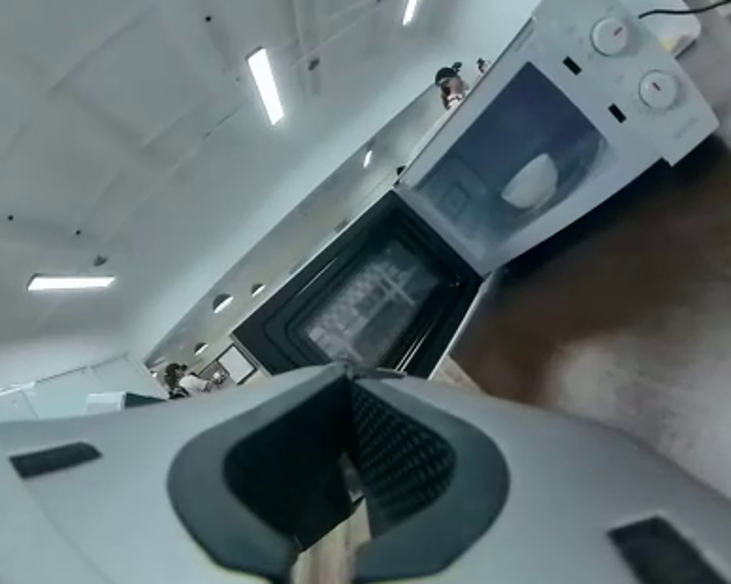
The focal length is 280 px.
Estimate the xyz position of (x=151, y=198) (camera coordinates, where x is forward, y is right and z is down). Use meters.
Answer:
(3.003, -2.801, -1.093)

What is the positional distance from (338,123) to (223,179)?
79.06 inches

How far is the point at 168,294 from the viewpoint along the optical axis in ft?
14.000

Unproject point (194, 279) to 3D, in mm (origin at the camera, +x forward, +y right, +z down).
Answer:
(4282, -2803, -105)

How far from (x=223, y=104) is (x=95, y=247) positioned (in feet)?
8.621

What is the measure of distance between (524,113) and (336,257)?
32.8cm

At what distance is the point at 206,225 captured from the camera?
4034mm

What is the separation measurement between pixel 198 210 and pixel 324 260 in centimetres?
431.5

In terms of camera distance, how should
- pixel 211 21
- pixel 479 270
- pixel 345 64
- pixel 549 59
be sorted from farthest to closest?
pixel 345 64
pixel 211 21
pixel 479 270
pixel 549 59

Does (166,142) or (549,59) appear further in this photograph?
(166,142)

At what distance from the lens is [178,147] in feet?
9.122

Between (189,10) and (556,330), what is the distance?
3.343 meters

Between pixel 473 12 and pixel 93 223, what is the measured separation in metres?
6.090

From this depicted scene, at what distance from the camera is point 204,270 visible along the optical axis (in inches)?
168.47

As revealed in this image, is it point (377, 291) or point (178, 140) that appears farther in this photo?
point (178, 140)

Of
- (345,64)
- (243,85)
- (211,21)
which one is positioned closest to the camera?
(211,21)

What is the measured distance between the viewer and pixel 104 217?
2.705 m

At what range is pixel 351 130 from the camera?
395.7 cm

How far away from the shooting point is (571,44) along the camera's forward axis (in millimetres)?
198

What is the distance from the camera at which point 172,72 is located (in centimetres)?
194.8

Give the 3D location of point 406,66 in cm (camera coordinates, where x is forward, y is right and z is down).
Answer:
(369.5, 72.7, -362.1)

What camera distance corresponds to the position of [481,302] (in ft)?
1.583
